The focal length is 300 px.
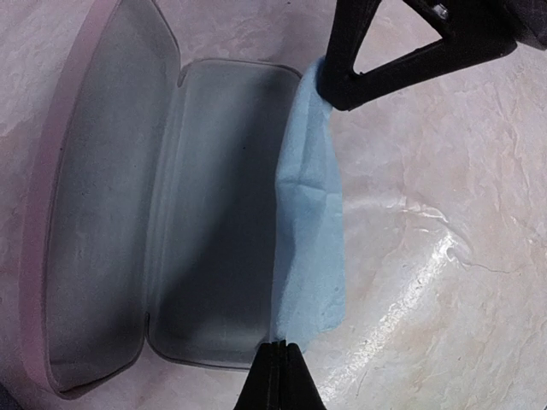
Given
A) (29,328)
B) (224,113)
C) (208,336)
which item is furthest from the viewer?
(224,113)

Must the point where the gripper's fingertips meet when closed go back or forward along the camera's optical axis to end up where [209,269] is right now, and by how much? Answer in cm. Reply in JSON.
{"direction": "forward", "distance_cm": 5.5}

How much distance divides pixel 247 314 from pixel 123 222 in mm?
76

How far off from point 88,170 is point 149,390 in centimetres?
12.3

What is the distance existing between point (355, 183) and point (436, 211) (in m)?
0.06

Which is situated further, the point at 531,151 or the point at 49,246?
the point at 531,151

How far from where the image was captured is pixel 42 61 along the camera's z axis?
0.16 metres

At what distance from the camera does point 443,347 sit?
0.514 ft

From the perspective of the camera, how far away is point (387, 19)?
0.638ft

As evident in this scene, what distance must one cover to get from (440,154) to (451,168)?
0.041ft

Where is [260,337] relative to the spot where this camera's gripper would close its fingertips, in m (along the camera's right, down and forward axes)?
(-0.009, 0.018, 0.052)

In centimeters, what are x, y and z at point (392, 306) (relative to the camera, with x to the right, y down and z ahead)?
(6.8, 5.8, 15.8)

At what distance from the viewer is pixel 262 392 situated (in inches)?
2.55

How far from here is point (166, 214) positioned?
152mm

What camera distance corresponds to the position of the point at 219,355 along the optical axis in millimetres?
140

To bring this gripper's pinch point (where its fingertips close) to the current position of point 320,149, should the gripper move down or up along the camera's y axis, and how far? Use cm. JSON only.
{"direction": "up", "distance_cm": 7.2}

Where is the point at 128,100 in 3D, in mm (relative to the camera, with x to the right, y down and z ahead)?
(-63, -45, 114)

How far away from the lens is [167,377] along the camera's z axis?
0.456 ft

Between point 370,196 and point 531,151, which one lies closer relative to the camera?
point 370,196

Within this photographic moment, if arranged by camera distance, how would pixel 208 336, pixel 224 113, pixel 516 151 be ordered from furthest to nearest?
pixel 516 151 → pixel 224 113 → pixel 208 336

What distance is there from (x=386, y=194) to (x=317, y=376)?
0.11 meters

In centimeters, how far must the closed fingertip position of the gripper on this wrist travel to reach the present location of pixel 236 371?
6.6

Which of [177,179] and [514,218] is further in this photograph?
[514,218]

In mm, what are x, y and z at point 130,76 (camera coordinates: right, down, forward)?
(-61, -55, 110)

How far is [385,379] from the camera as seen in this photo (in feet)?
0.49

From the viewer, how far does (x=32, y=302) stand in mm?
68

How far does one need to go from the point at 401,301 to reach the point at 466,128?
0.13 metres
